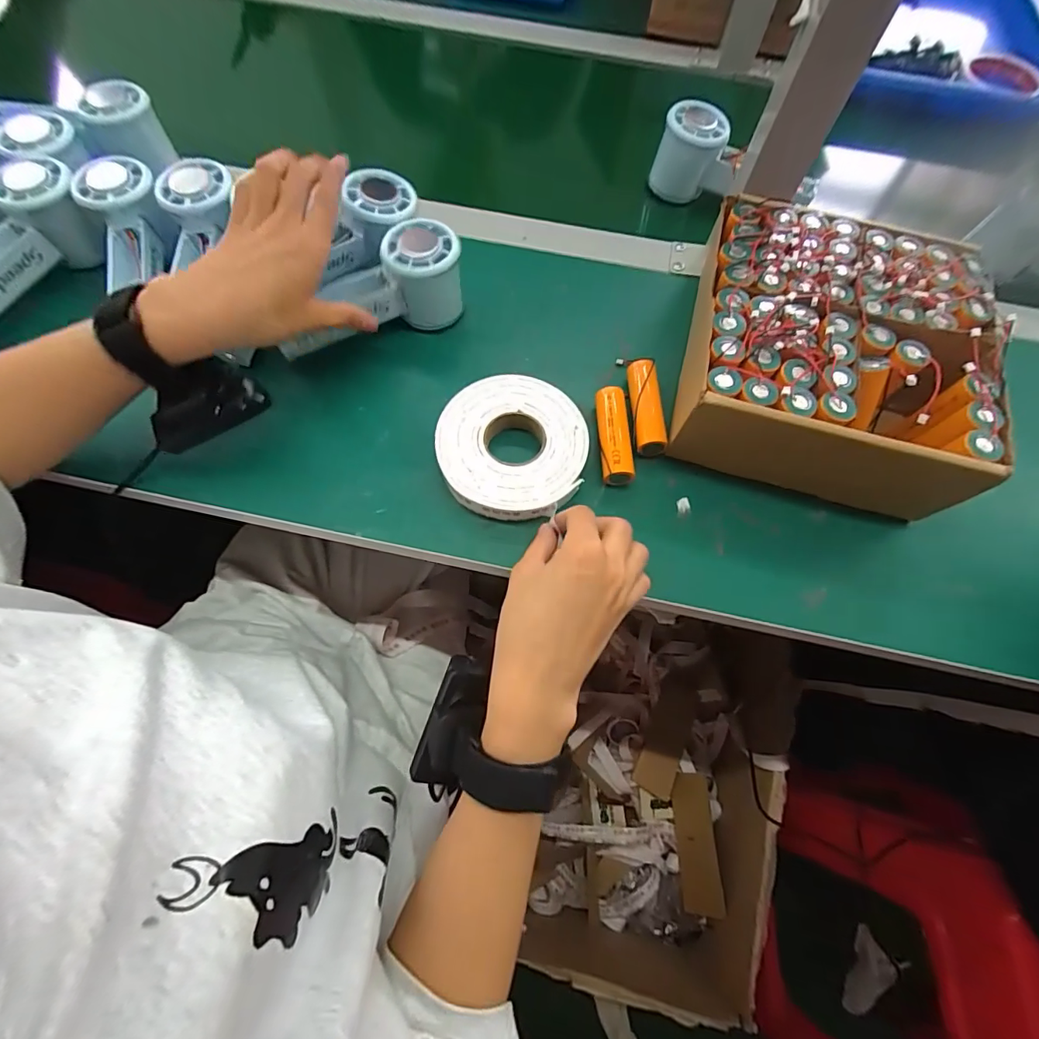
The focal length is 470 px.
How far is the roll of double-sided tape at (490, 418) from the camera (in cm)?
33.7
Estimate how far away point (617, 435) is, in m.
0.335
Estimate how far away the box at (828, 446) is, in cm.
34.4
